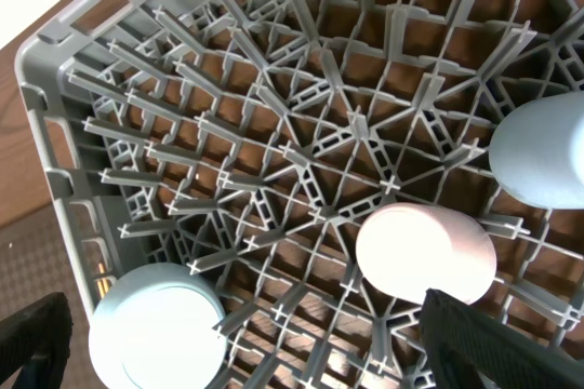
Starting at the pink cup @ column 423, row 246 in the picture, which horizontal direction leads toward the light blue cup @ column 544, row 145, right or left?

right

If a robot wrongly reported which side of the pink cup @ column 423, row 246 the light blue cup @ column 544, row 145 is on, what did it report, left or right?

left

